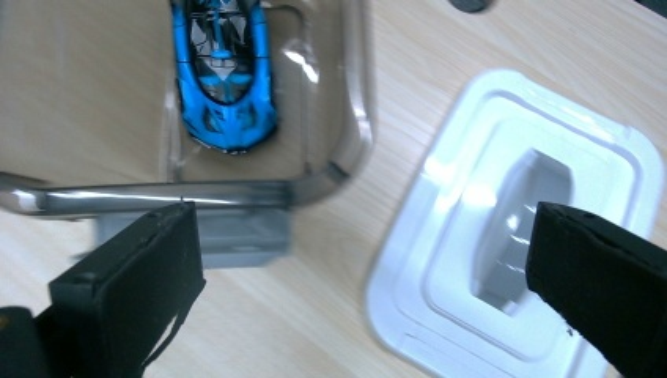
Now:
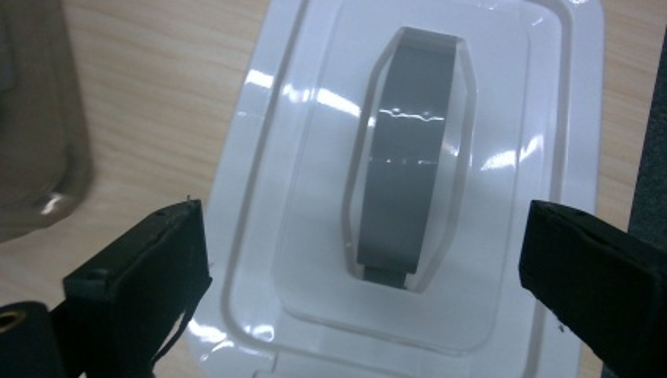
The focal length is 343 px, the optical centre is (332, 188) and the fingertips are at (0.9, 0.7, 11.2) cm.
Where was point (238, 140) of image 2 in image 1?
[419, 192]
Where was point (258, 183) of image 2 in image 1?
[426, 222]
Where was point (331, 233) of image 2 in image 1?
[463, 265]
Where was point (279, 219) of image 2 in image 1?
[434, 248]
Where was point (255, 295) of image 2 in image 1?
[409, 288]
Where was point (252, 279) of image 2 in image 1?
[410, 278]
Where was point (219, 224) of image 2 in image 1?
[399, 239]
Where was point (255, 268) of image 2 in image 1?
[412, 271]
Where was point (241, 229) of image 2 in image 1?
[411, 246]
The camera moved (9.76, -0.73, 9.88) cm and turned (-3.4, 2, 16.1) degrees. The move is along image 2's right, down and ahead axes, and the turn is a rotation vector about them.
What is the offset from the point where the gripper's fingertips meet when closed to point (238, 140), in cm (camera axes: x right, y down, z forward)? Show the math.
Same point in image 1: (419, 192)
Lens distortion: small
Corrected for the turn = (419, 192) rotated by (3.4, -2, -16.1) degrees = (402, 149)
Parallax in x = 402 - 238 = 164 px
Pixels from centre = 402 - 332 = 70 px
Depth = (focal length * move right - pixels from centre * move ahead) / parallax = (343 * 9.76 - 70 * 9.88) / 164 = (3347.68 - 691.6) / 164 = 2656.08 / 164 = 16.2 cm
Right of the camera = (x - centre x) * depth / focal length = (238 - 332) * 16.2 / 343 = -4.4 cm
Down from the camera = (y - centre y) * depth / focal length = (140 - 188) * 16.2 / 343 = -2.3 cm
From the fingertips = (right, down, depth) - fingertips = (-4.4, -2.3, 16.2) - (0.9, 0.7, 11.2) = (-5.3, -3.0, 5.0) cm
Would the fingertips close on that exact spot? no
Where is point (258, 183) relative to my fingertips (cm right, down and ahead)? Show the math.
Same point in image 1: (426, 222)
Lens distortion: small
Corrected for the turn = (426, 222) rotated by (3.4, -2, -16.1) degrees = (416, 176)
Parallax in x = 416 - 258 = 158 px
Pixels from centre = 416 - 332 = 84 px
Depth = (focal length * move right - pixels from centre * move ahead) / parallax = (343 * 9.76 - 84 * 9.88) / 158 = (3347.68 - 829.92) / 158 = 2517.76 / 158 = 15.9 cm
Right of the camera = (x - centre x) * depth / focal length = (258 - 332) * 15.9 / 343 = -3.4 cm
Down from the camera = (y - centre y) * depth / focal length = (183 - 188) * 15.9 / 343 = -0.2 cm
From the fingertips = (right, down, depth) - fingertips = (-3.4, -0.2, 15.9) - (0.9, 0.7, 11.2) = (-4.3, -0.9, 4.7) cm
Would the fingertips close on that exact spot? no
